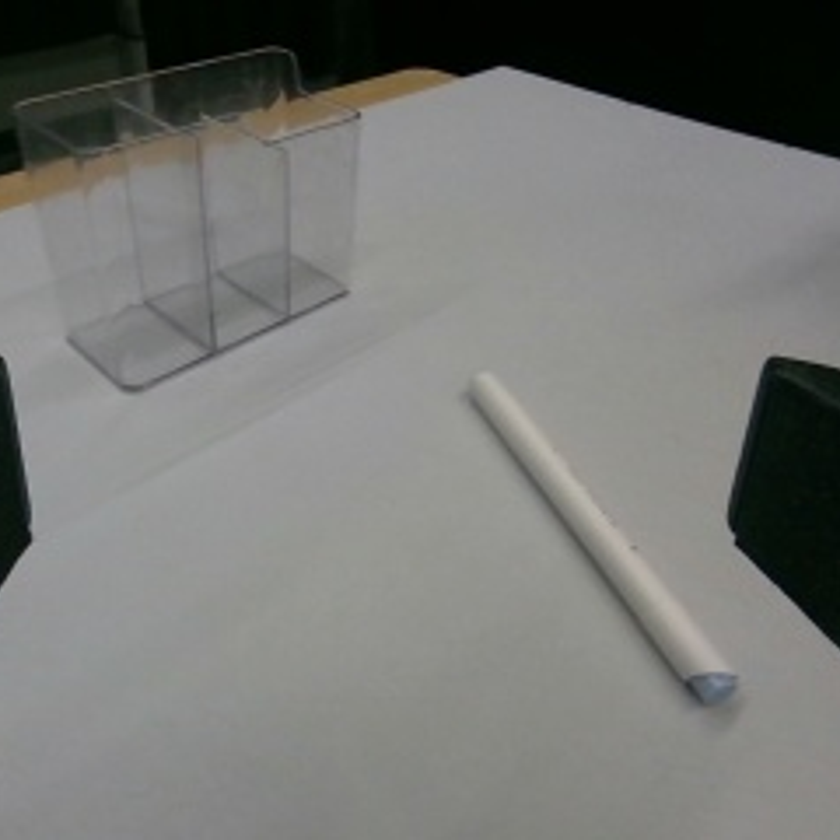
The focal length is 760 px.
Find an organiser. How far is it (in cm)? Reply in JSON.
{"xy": [187, 159], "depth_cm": 27.1}
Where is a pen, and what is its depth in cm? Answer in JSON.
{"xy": [673, 631], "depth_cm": 21.7}
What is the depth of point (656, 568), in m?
0.247
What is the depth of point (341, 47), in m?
1.657
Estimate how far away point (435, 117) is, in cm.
58.3
